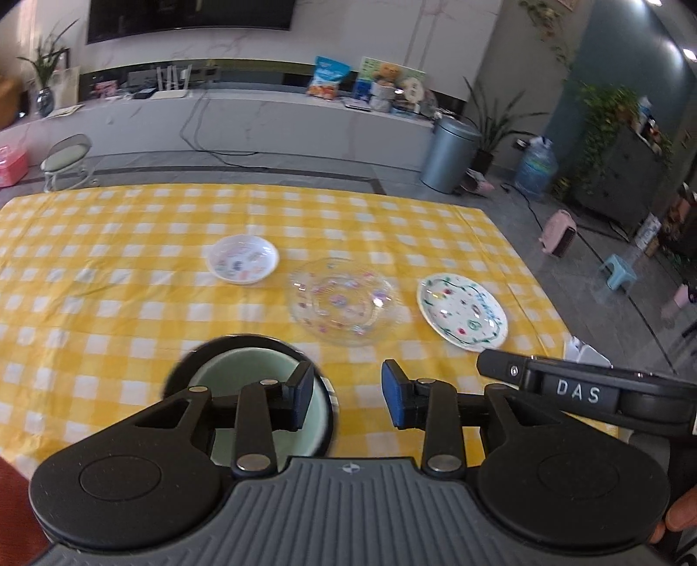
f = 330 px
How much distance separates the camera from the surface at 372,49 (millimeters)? Approximately 1431 millimeters
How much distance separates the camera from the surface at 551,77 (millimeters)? Approximately 1564 millimeters
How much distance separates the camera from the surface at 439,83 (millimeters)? Approximately 1614 millimeters
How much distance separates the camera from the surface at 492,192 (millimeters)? Approximately 1887 millimeters
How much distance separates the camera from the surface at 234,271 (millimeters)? Approximately 404 millimeters
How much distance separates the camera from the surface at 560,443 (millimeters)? Approximately 57 millimeters
